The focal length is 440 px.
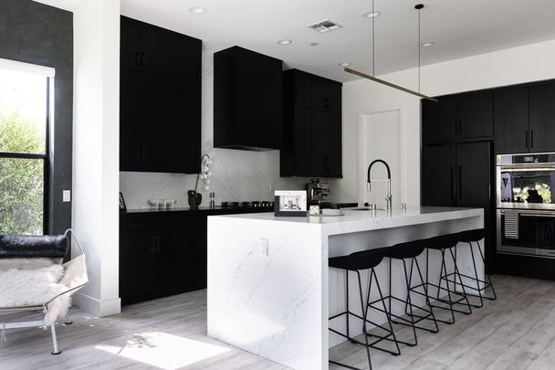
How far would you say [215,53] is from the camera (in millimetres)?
5915

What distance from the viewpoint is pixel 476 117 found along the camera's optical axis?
6.17 metres

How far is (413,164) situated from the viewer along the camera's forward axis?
6778mm

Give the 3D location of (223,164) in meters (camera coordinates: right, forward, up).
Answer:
(-0.76, 6.15, 0.28)

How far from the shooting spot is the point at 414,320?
3.84 m

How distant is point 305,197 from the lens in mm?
3265

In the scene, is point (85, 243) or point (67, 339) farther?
point (85, 243)

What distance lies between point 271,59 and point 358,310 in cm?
384

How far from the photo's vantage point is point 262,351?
304cm

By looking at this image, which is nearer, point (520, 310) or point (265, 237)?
point (265, 237)

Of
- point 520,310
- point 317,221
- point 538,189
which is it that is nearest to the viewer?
point 317,221

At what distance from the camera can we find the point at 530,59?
567cm

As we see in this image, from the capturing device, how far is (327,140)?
7328mm

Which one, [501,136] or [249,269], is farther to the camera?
[501,136]

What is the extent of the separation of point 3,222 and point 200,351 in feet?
8.03

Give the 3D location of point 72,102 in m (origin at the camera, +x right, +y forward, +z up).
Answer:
(-2.11, 4.53, 0.84)

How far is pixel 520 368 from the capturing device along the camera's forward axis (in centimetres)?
287

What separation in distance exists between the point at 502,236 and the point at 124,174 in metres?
4.83

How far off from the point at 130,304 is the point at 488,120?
16.6ft

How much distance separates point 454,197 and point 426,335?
10.9 ft

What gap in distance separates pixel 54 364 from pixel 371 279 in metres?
2.27

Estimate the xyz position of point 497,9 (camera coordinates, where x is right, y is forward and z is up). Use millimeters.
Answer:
(2226, 4577, 1770)

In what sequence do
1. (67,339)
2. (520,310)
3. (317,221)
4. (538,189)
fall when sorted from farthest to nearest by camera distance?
(538,189) > (520,310) > (67,339) > (317,221)
